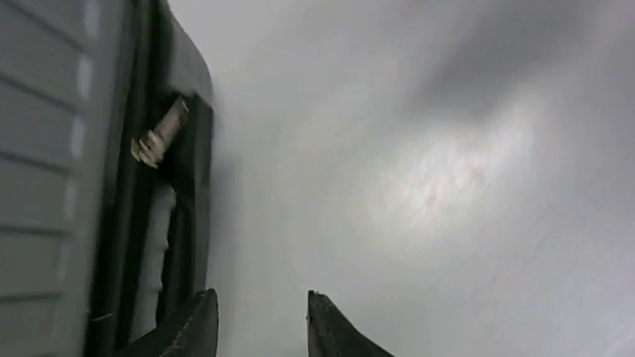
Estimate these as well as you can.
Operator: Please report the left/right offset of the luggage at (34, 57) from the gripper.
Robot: Left 6.8 cm
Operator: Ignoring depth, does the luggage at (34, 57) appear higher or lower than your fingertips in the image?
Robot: Higher
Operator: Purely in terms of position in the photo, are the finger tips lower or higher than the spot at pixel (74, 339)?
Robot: Higher
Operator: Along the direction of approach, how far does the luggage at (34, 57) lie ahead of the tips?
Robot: 5.4 cm
